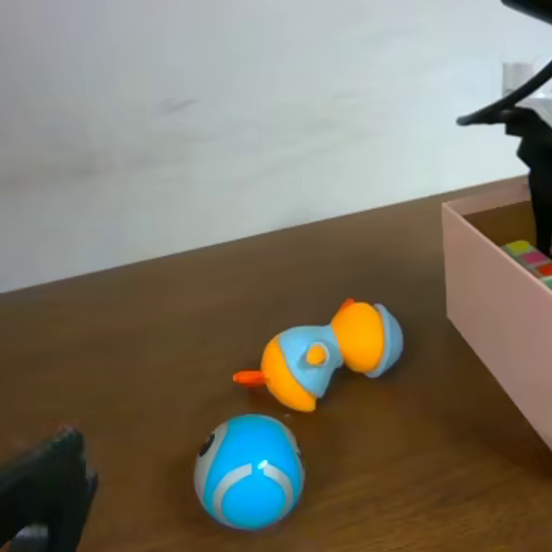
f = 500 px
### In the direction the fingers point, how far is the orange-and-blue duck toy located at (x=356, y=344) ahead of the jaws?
8.7 inches.

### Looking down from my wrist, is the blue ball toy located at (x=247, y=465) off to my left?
Yes.

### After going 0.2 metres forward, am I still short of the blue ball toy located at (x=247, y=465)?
No.

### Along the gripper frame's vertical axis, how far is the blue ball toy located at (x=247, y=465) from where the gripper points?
Down by 4.8 inches.

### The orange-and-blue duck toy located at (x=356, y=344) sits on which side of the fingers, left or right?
Right.

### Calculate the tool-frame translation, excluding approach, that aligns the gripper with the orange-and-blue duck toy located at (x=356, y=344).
Right by 0.7 inches, down by 4.8 inches.

